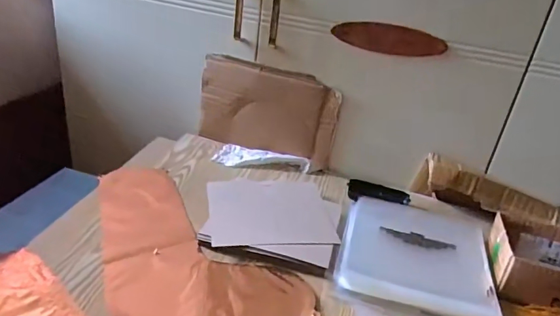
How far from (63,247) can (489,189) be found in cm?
70.5

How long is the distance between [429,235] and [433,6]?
0.398 m

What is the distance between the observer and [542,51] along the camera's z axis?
72.6cm

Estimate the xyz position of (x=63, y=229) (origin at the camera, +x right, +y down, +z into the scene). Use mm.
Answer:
(-321, 106, 650)

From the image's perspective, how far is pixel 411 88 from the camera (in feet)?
2.712

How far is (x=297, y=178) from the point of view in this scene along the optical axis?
860 millimetres

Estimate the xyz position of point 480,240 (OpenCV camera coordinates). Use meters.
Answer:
(0.325, 0.133, 0.711)

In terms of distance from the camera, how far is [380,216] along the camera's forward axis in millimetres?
738

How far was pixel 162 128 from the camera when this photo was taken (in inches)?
47.16

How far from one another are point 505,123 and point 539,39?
153mm

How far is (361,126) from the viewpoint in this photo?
869 mm

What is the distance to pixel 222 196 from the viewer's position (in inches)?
29.41

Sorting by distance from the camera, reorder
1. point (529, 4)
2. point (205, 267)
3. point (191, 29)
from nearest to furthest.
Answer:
point (205, 267) < point (529, 4) < point (191, 29)

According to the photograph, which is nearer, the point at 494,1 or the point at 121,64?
the point at 494,1

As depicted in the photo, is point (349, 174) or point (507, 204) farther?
point (349, 174)

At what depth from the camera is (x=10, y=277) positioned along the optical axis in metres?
0.555

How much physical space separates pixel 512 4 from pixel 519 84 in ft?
0.437

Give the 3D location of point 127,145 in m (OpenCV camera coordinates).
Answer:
(-0.416, -0.033, 1.195)

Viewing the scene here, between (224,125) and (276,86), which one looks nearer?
(276,86)

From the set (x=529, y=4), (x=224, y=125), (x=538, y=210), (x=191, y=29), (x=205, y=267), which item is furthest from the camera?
(x=191, y=29)

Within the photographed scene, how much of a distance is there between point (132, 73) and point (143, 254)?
0.656m

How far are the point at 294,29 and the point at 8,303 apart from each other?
0.604 metres

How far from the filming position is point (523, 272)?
2.022 feet
